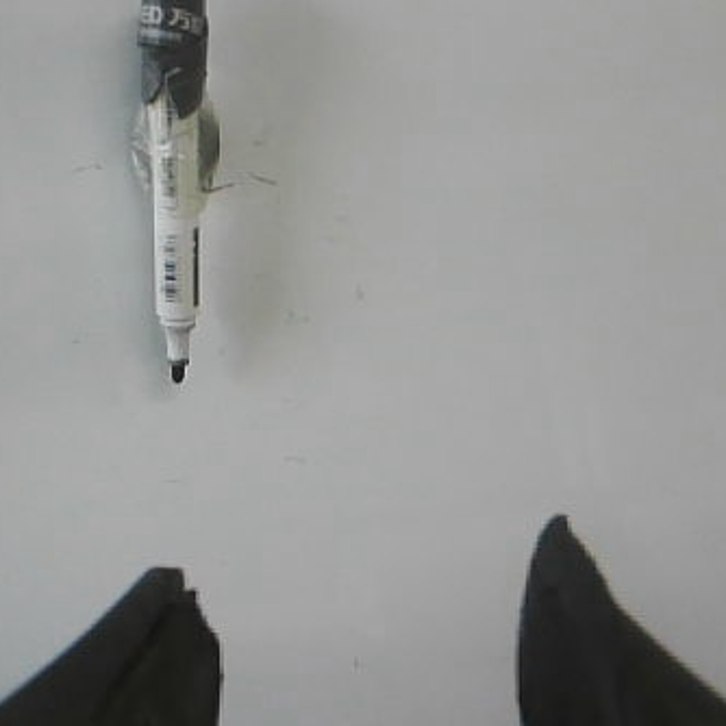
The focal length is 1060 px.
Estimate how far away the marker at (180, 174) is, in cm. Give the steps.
Physical size ≈ 2.3 cm
Opposite edges: (142, 174), (211, 174)
Apparent size = 211 - 142 = 69 px
Distance = focal length · physical size / apparent size = 1060 · 2.3 / 69 = 35.3 cm
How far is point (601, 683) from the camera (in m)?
0.10
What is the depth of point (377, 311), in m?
0.40
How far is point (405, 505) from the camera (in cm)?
42.9
